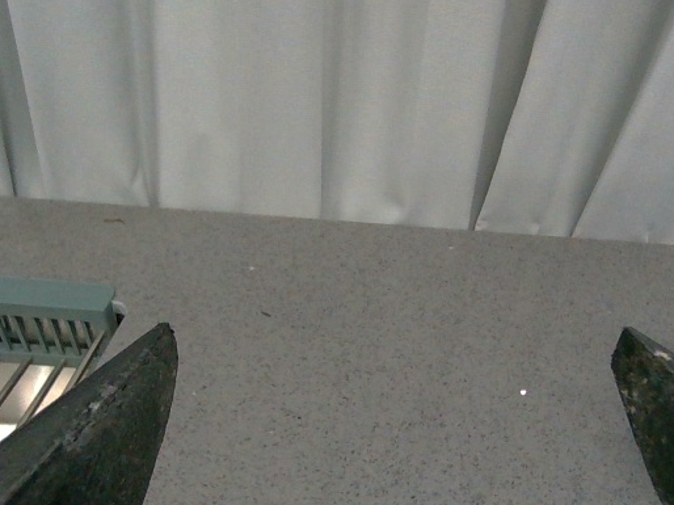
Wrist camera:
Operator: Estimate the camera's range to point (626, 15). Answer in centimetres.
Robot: 51.4
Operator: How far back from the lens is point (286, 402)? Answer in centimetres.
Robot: 42.4
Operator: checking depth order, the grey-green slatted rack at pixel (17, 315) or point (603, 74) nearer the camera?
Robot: grey-green slatted rack at pixel (17, 315)
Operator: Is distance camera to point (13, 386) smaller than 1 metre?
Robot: Yes
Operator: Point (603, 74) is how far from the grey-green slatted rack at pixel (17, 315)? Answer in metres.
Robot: 0.626
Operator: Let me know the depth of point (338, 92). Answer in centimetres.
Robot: 57.7
